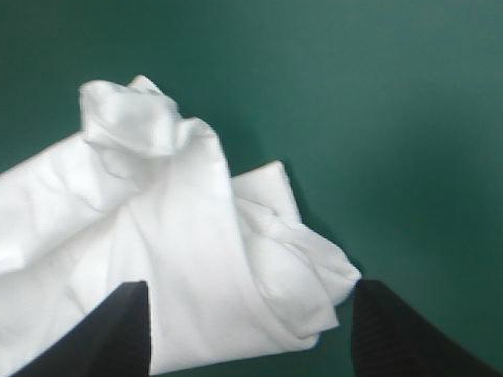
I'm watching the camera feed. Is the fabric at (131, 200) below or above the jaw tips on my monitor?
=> above
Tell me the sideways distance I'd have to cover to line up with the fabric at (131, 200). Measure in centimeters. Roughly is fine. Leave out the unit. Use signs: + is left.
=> 6
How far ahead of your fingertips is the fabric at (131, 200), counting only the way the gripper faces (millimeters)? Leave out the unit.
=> 128
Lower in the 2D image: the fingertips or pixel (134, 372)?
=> pixel (134, 372)
